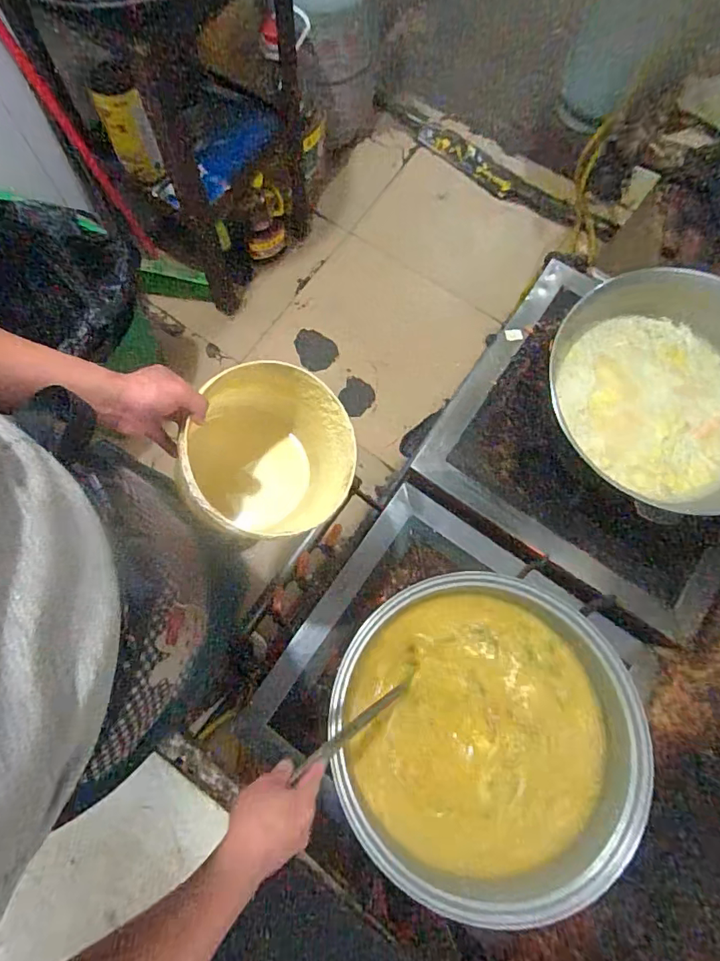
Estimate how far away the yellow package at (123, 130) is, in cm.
116.2
